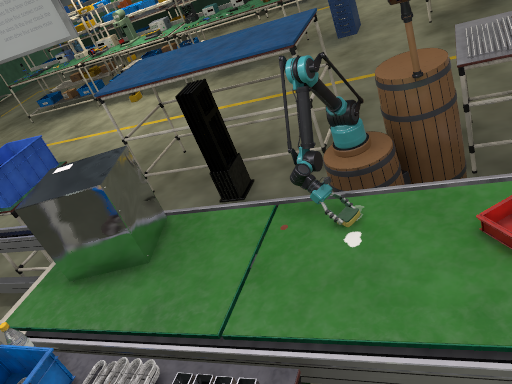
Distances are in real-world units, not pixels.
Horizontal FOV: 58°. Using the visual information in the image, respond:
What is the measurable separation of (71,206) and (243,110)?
3747 mm

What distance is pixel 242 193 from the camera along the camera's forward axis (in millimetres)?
3878

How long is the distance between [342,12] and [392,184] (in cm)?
473.9

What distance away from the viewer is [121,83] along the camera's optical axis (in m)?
4.02

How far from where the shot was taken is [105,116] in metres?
7.56

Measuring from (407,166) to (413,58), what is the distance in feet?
2.00

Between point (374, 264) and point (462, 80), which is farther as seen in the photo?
point (462, 80)

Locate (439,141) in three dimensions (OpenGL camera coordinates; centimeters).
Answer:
(93.7, 25.8, -236.5)

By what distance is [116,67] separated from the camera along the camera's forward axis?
895.4 centimetres

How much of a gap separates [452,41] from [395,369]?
182.55 inches

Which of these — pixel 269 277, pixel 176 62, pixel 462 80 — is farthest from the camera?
pixel 176 62

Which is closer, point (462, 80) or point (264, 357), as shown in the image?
point (264, 357)

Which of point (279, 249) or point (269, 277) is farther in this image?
point (279, 249)

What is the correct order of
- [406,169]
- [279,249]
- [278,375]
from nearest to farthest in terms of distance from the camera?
[278,375]
[279,249]
[406,169]

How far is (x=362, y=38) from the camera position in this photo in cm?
622.9

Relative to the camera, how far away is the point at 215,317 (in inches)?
67.89

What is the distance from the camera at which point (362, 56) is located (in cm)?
566.0

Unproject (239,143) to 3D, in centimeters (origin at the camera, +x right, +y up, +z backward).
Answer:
(-17.2, 50.4, -481.6)

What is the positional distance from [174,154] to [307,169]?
11.293 ft

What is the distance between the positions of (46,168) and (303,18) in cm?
238.5

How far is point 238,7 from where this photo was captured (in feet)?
22.45

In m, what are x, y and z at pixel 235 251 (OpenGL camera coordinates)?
(-0.089, -0.259, -2.018)

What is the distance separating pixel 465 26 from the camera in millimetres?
3145
